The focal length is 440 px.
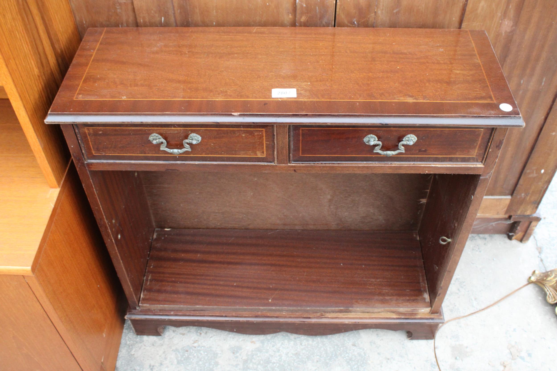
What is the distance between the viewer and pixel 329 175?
1.67 m

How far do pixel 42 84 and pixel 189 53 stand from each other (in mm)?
404

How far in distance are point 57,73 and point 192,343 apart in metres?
1.07

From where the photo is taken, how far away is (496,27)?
4.52 ft

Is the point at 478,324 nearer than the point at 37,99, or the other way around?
the point at 37,99

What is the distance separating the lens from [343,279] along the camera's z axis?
168 centimetres

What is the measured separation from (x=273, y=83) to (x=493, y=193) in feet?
3.99

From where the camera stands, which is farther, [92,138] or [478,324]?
[478,324]

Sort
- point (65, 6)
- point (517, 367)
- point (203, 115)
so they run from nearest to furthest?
1. point (203, 115)
2. point (65, 6)
3. point (517, 367)

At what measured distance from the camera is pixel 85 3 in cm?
135

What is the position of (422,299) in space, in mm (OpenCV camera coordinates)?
(533, 420, 1613)

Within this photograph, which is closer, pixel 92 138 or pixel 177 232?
pixel 92 138

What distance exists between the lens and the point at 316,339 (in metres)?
1.69

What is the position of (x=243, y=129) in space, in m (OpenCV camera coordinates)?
(-0.09, -0.14, 1.09)

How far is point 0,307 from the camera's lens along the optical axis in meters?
1.21

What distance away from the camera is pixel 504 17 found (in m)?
1.36

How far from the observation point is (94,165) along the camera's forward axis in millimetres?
1175

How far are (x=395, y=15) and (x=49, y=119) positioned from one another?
1035 mm

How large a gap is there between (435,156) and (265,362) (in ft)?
3.28

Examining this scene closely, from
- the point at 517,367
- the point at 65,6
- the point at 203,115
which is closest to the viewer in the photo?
the point at 203,115

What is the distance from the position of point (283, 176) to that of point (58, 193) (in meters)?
0.78

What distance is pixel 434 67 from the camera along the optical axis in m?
1.19

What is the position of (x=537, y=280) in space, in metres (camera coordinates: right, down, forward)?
(1.09, 0.40, 1.85)
